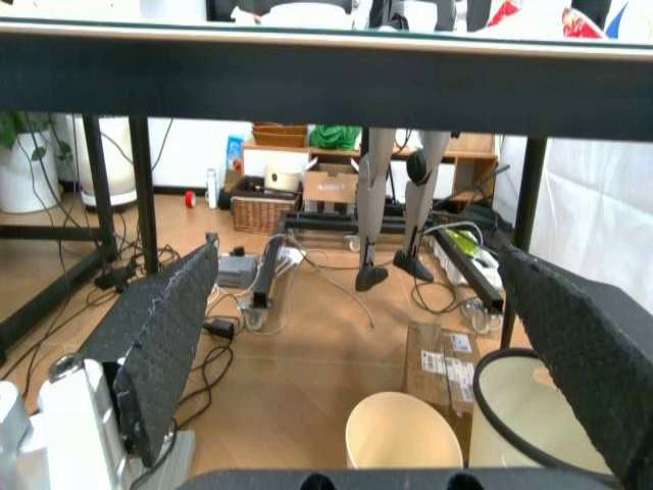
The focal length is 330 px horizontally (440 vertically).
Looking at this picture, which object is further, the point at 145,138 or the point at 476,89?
the point at 145,138

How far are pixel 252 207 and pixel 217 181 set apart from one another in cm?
69.2

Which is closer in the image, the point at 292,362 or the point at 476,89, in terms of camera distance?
the point at 476,89

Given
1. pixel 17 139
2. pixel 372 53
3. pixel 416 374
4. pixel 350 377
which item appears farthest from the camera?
pixel 17 139

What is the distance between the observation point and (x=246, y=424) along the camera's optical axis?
100.4 centimetres

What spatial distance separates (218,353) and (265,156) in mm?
1305

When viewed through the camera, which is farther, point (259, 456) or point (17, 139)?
point (17, 139)

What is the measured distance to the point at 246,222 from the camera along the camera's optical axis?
2.152 m

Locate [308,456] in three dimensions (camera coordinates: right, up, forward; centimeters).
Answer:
(-4.8, -44.4, 92.6)

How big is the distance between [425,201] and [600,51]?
1128mm

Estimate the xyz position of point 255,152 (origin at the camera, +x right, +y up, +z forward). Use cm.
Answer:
(-48.8, 49.3, 229.7)

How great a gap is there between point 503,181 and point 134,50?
2421 millimetres

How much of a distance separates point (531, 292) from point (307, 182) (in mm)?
2033

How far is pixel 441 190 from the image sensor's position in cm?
236.8

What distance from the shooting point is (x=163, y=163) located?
8.621ft

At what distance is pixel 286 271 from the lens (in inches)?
69.60

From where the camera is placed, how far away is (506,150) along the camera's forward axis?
86.66 inches

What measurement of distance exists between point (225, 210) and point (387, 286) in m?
1.351

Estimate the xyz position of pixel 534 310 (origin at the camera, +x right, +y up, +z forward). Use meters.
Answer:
(0.067, -0.015, 0.105)

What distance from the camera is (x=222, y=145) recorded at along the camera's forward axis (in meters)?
2.589

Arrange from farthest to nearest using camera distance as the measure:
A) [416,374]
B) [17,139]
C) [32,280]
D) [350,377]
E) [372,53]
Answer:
[17,139] → [32,280] → [350,377] → [416,374] → [372,53]

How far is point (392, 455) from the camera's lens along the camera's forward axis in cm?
76.3

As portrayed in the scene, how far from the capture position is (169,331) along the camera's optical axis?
82 mm
